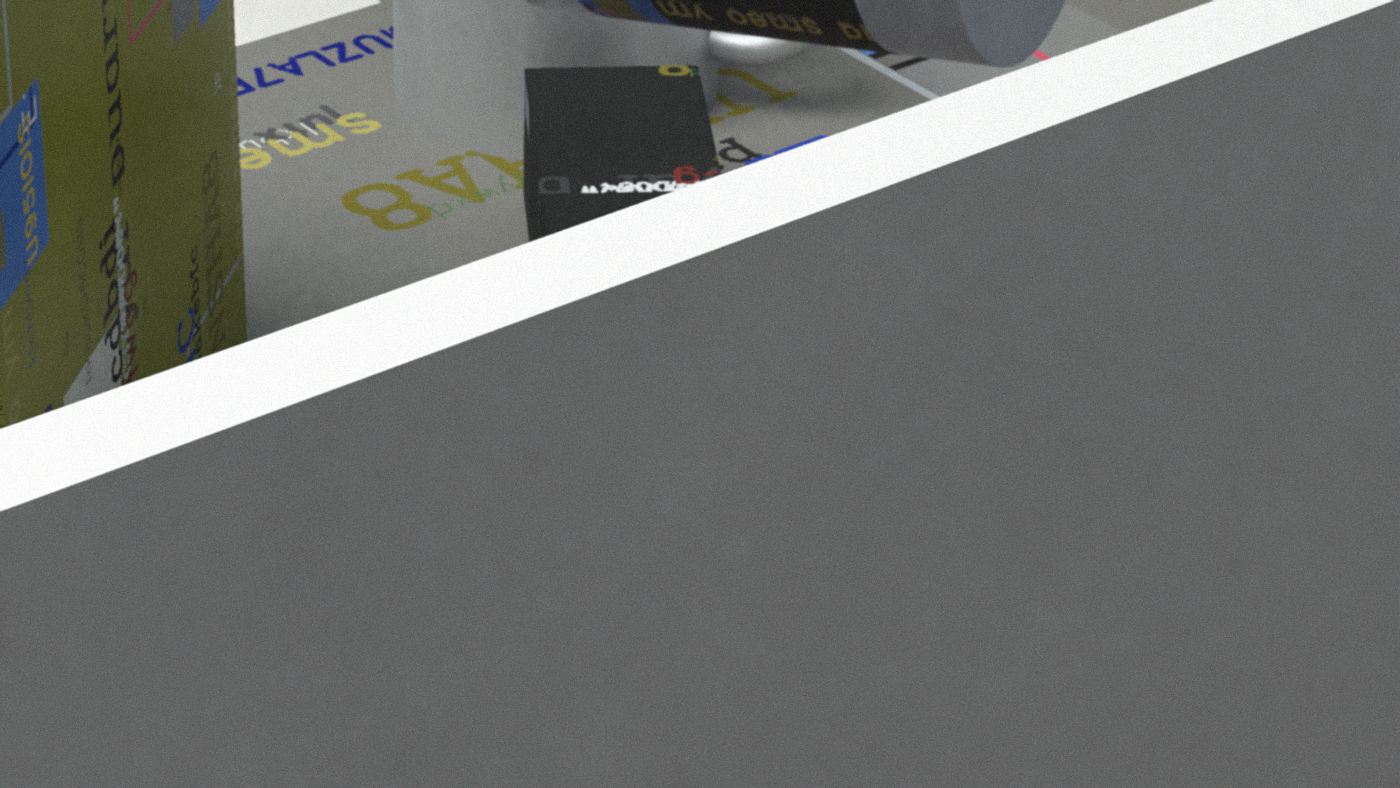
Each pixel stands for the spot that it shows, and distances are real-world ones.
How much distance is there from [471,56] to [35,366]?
10.77 inches

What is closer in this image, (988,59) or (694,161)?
(988,59)

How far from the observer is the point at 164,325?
83.0cm

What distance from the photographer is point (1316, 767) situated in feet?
2.746

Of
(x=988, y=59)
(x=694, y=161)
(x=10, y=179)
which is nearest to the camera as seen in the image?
(x=988, y=59)

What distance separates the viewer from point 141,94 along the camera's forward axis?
79.3 centimetres

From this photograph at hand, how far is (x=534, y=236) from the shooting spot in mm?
943

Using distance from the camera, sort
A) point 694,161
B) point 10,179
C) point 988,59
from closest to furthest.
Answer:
point 988,59, point 10,179, point 694,161

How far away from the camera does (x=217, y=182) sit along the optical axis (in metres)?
0.857

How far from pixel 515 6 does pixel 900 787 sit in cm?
31.4

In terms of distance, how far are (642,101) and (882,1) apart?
46.8cm

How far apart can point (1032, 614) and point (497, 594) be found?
0.465 ft

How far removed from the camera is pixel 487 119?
1.005m

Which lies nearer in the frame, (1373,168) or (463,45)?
(1373,168)

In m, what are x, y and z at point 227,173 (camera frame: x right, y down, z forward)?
(-0.107, -0.050, 0.864)

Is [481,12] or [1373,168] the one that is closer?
[1373,168]

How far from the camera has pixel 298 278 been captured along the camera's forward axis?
951 millimetres

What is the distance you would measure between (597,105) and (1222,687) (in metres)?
0.245

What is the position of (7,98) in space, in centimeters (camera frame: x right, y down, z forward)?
(-13.0, -5.5, 71.2)

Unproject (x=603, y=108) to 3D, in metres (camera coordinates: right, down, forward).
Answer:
(-0.024, -0.071, 0.952)

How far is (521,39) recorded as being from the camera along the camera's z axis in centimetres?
99.0

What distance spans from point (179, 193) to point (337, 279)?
0.125 meters

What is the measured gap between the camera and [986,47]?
494 millimetres
